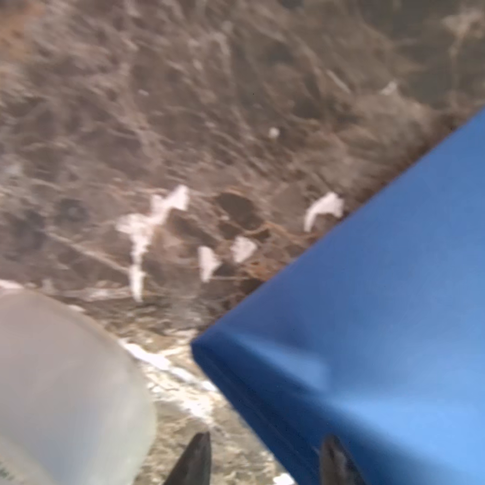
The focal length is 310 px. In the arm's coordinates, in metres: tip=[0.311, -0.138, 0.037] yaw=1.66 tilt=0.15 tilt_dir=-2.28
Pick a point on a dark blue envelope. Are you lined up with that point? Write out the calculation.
Dark blue envelope: pixel (442, 339)
Going straight down, the gripper lands at: (270, 399)
Error right in the image ≈ 0.054 m
Error up in the image ≈ 0.029 m
Image right, in the arm's axes = (cos(yaw), sin(yaw)) = (cos(1.66), sin(1.66)) = (-0.089, 0.996)
Image up, in the arm's axes = (-sin(yaw), cos(yaw)) = (-0.996, -0.089)
Move = error right × image right + error up × image up = 0.054 × (-0.089, 0.996) + 0.029 × (-0.996, -0.089) = (-0.034, 0.051) m
Target = tip + move = (0.311, -0.138) + (-0.034, 0.051) = (0.277, -0.087) m
Length of the move = √((-0.034)² + 0.051²) = 0.061 m
Lined up (within 0.02 m)? 0.061 ≥ 0.02, so no
